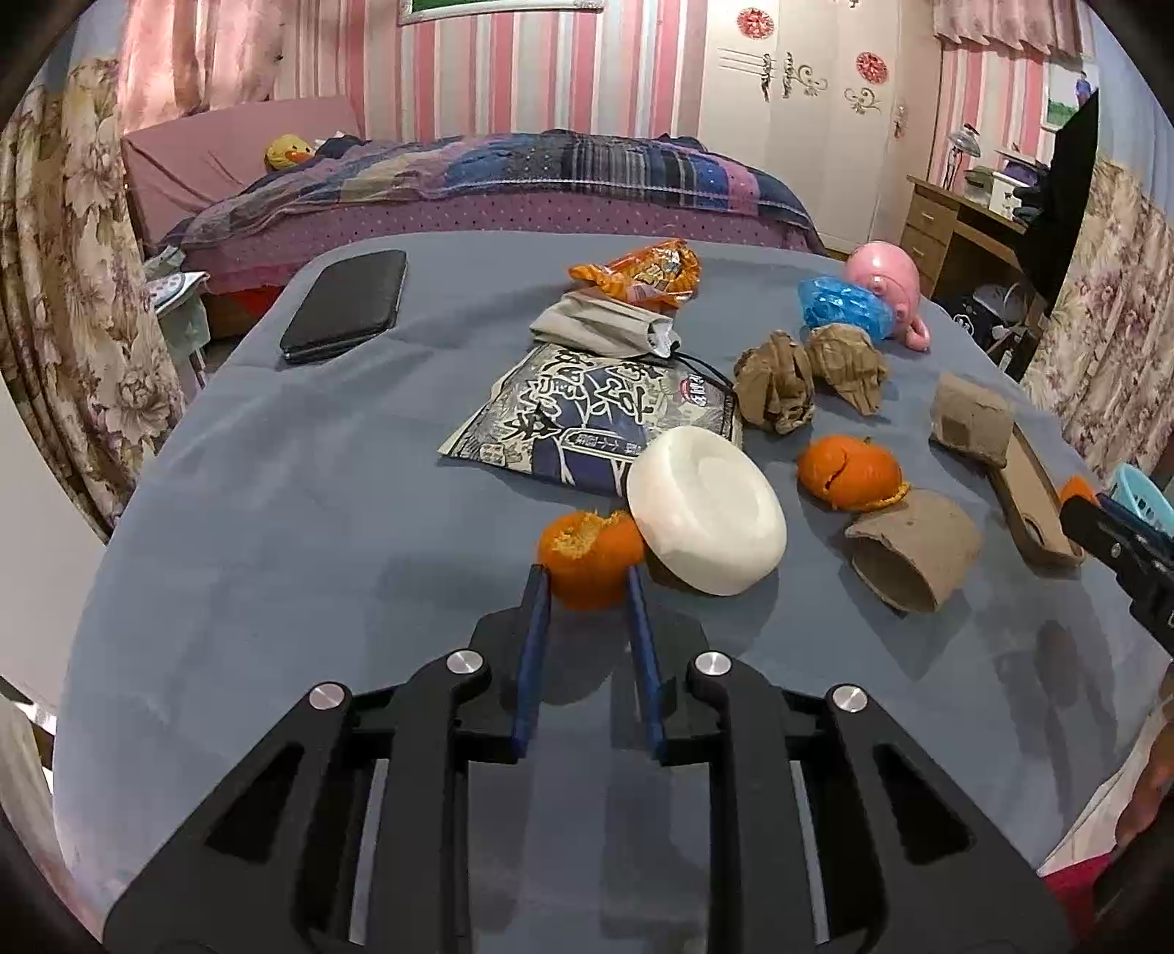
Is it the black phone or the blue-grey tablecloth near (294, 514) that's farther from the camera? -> the black phone
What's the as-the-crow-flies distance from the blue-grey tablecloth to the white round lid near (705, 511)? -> around 15.6 centimeters
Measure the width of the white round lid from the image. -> around 5.7 centimeters
